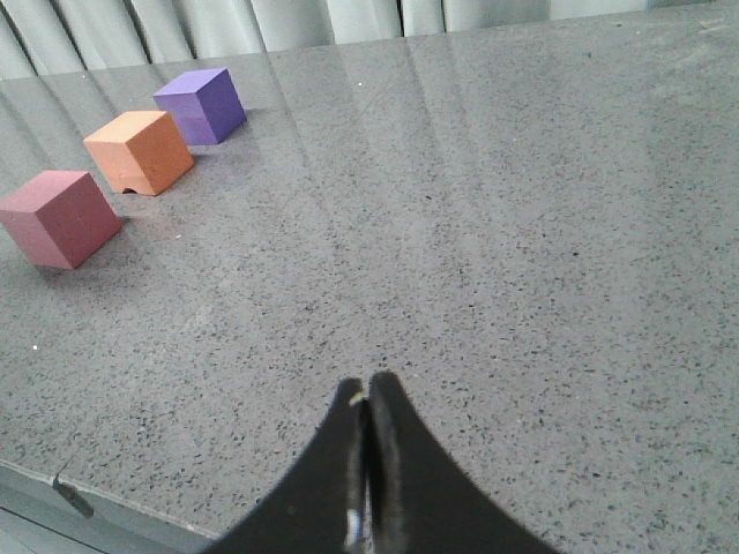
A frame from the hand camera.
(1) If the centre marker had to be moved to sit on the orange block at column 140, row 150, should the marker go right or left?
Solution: left
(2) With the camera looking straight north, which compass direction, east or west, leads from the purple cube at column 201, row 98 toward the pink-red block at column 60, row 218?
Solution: west
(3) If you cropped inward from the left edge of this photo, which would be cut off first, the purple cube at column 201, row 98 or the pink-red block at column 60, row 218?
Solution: the pink-red block
